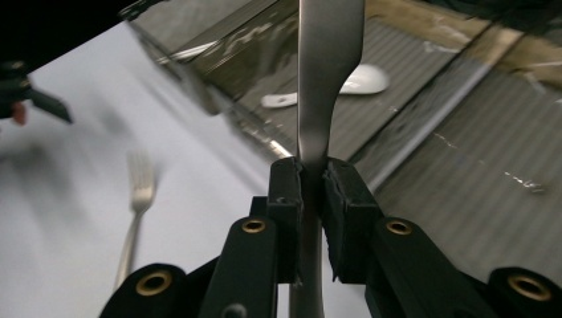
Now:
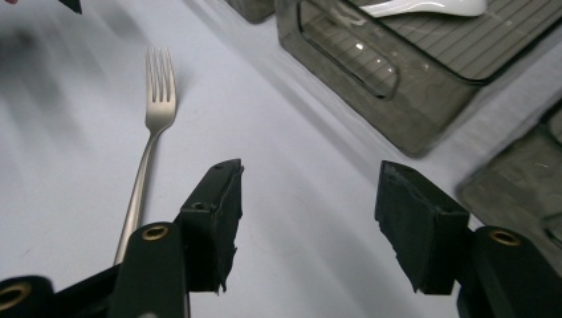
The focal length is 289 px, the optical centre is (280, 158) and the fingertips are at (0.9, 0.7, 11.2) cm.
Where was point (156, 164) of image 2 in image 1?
[139, 241]
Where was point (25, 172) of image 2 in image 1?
[43, 255]
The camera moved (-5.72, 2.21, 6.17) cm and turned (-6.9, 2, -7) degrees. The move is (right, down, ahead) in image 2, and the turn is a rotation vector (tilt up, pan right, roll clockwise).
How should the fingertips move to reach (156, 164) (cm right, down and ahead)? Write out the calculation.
Match in image 1: (139, 241)
Lens distortion: small
With the camera's turn undone = (139, 241) rotated by (6.9, -2, 7) degrees = (123, 188)
Shift in x = 123 - 156 = -33 px
Pixels from centre = 123 - 280 = -157 px
Depth = (focal length * move right - pixels from centre * move ahead) / shift = (289 * (-5.72) - (-157) * 6.17) / (-33) = (-1653.08 - (-968.69)) / (-33) = -684.39 / (-33) = 20.7 cm
Right of the camera = (x - centre x) * depth / focal length = (156 - 280) * 20.7 / 289 = -8.9 cm
Down from the camera = (y - centre y) * depth / focal length = (164 - 158) * 20.7 / 289 = 0.4 cm
Offset = (right, down, depth) - fingertips = (-8.9, 0.4, 20.7) - (0.9, 0.7, 11.2) = (-9.8, -0.3, 9.5) cm
Between the fingers? no
